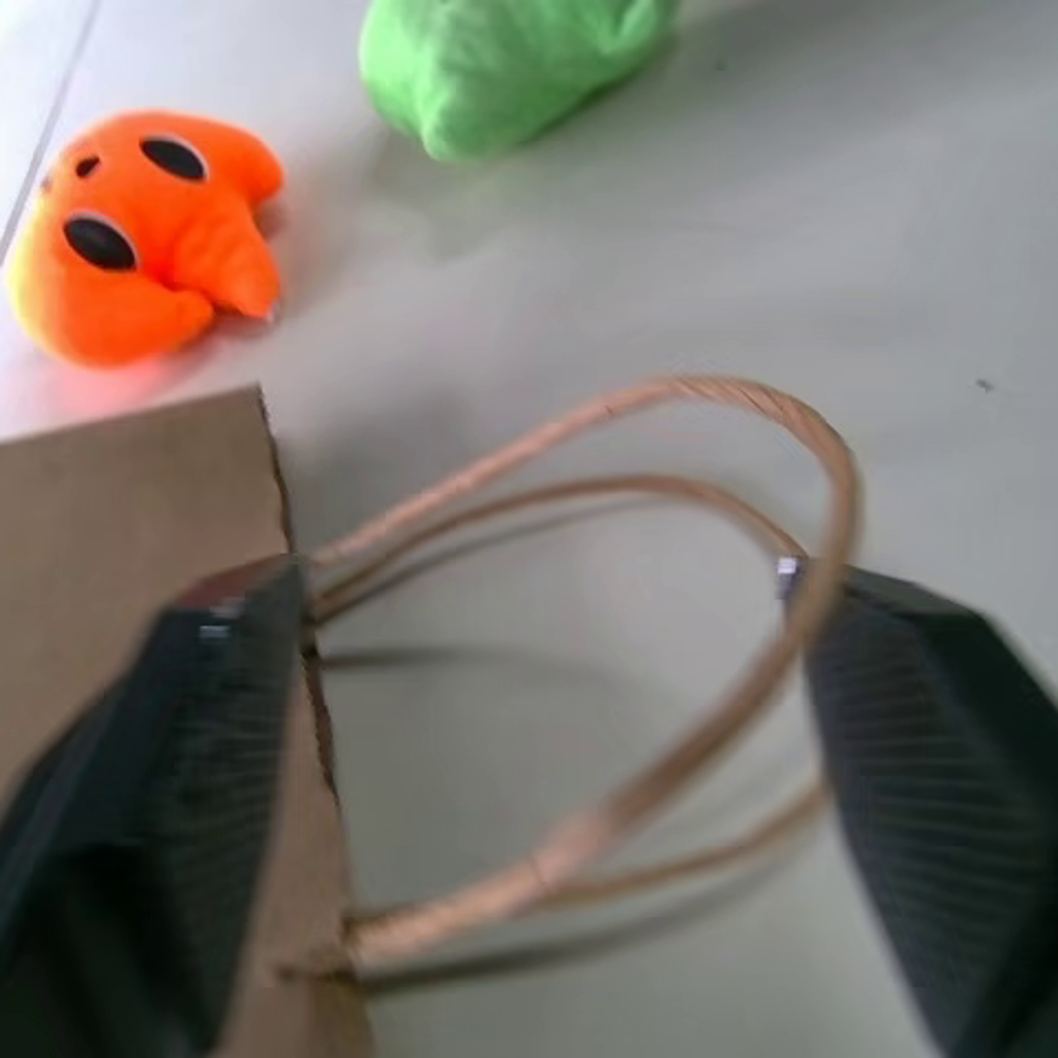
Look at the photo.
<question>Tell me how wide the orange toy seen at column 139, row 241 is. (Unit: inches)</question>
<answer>about 2.7 inches</answer>
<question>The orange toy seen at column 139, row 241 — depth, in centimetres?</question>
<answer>about 25.1 centimetres</answer>
